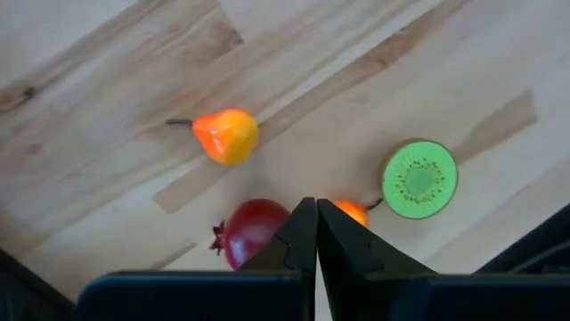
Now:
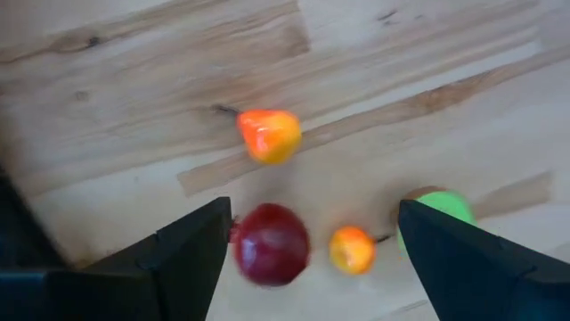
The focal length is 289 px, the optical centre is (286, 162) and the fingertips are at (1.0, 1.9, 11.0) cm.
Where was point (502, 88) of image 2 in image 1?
[450, 23]
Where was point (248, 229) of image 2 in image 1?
[233, 231]
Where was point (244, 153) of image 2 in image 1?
[209, 159]
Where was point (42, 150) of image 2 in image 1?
[16, 208]
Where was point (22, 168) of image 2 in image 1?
[3, 232]
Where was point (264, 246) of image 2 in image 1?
[250, 243]
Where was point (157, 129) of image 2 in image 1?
[119, 159]
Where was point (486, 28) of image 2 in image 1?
out of view
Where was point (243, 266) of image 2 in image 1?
[236, 267]
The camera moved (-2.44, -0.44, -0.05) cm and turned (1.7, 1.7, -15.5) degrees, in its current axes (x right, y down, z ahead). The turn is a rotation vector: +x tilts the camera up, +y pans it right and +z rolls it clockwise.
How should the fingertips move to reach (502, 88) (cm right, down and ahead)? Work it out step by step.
Match in image 1: (450, 23)
Lens distortion: small
With the camera's turn undone = (450, 23) rotated by (-1.7, -1.7, 15.5) degrees = (466, 82)
Disparity in x = 466 − 502 = -36 px
Pixels from centre = 466 − 286 = 180 px
Depth = (focal length × move right − pixels from centre × move ahead) ÷ disparity = (289 × (-2.44) − 180 × (-0.05)) ÷ (-36) = (-705.16 − (-9)) ÷ (-36) = -696.16 ÷ (-36) = 19.3 cm
Right of the camera ≈ 14.6 cm
Down from the camera ≈ -5.0 cm
Offset = (right, down, depth) − fingertips = (14.6, -5.0, 19.3) − (1.0, 1.9, 11.0) = (13.6, -6.9, 8.3) cm
Between the fingers? no
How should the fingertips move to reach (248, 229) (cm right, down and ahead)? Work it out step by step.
Match in image 1: (233, 231)
Lens distortion: small
With the camera's turn undone = (233, 231) rotated by (-1.7, -1.7, 15.5) degrees = (206, 222)
Disparity in x = 206 − 248 = -42 px
Pixels from centre = 206 − 286 = -80 px
Depth = (focal length × move right − pixels from centre × move ahead) ÷ disparity = (289 × (-2.44) − (-80) × (-0.05)) ÷ (-42) = (-705.16 − 4) ÷ (-42) = -709.16 ÷ (-42) = 16.9 cm
Right of the camera = (x − centre x) × depth ÷ focal length = (248 − 286) × 16.9 ÷ 289 = -2.2 cm
Down from the camera = (y − centre y) × depth ÷ focal length = (229 − 162) × 16.9 ÷ 289 = 3.9 cm
Offset = (right, down, depth) − fingertips = (-2.2, 3.9, 16.9) − (1.0, 1.9, 11.0) = (-3.2, 2.0, 5.9) cm
Between the fingers? no
